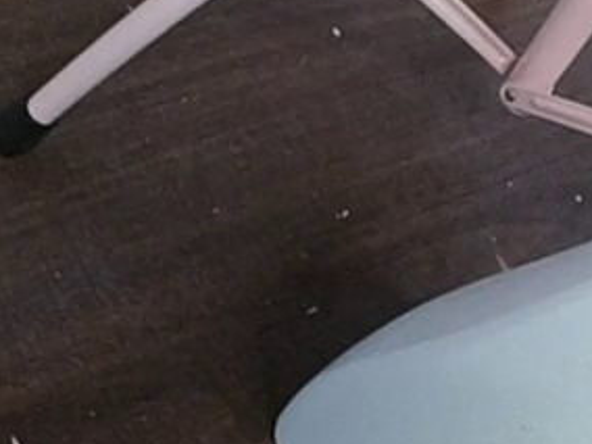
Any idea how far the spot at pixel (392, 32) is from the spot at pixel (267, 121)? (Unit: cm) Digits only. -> 10.3
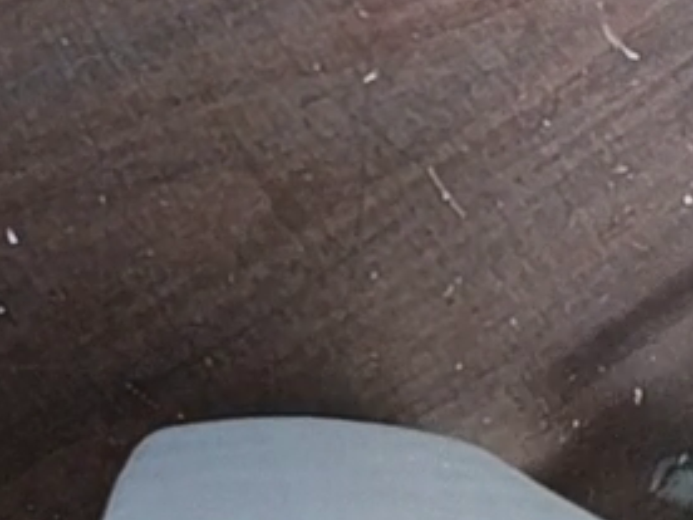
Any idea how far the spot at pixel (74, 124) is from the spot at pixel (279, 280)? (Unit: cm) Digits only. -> 7.8
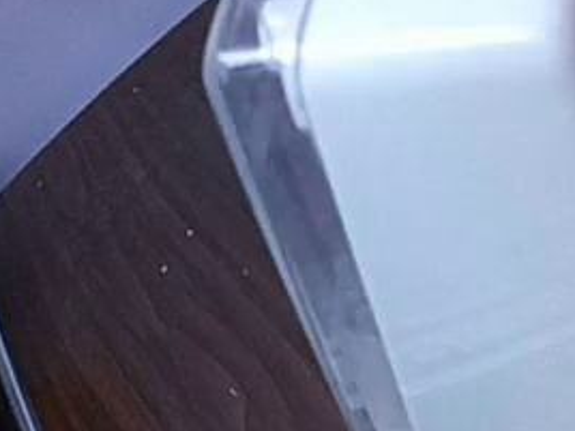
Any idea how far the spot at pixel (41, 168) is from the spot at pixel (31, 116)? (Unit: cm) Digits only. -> 7.5
